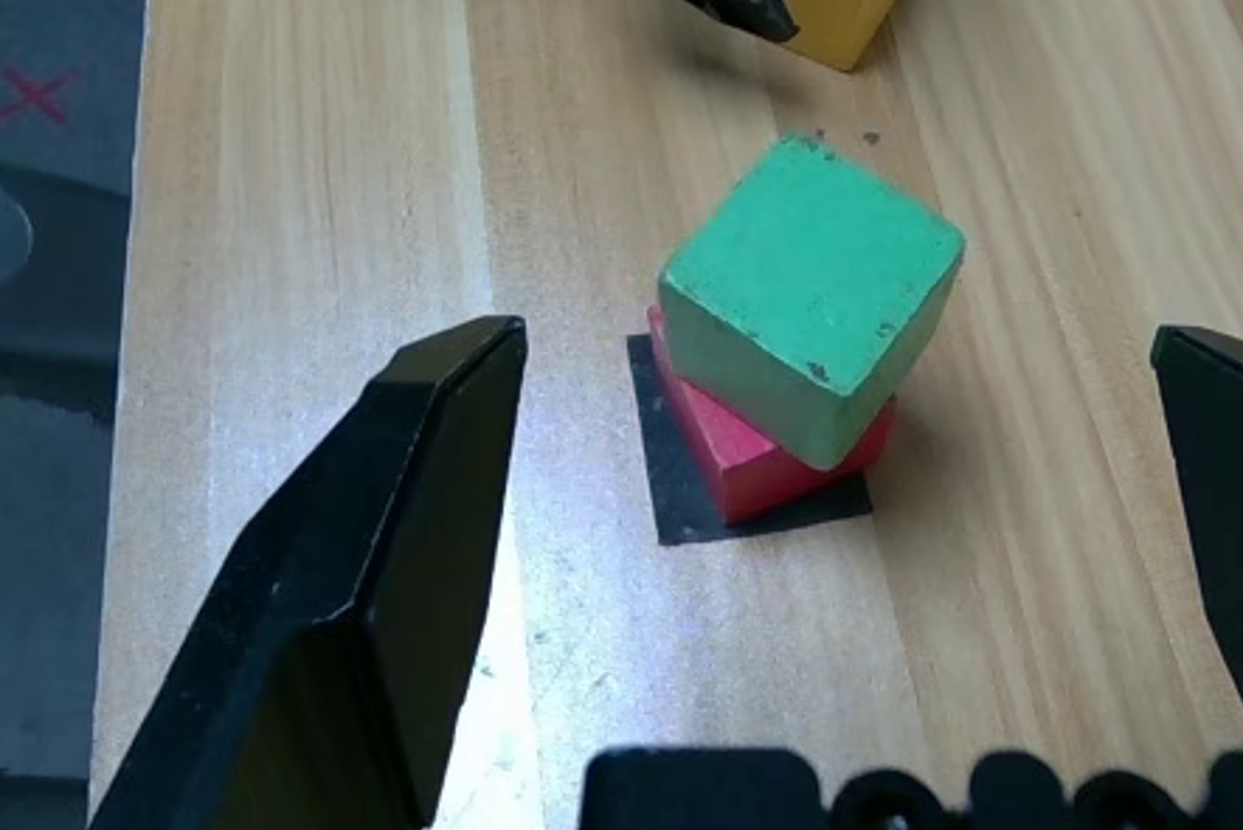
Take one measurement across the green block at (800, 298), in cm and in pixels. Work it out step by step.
Actual size ≈ 5.1 cm
Opposite edges: (726, 403), (883, 183)
Size in pixels = √((883 - 726)² + (403 - 183)²) = 270 px
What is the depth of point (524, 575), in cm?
24.6
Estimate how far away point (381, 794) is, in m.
0.087
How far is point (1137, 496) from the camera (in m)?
0.255
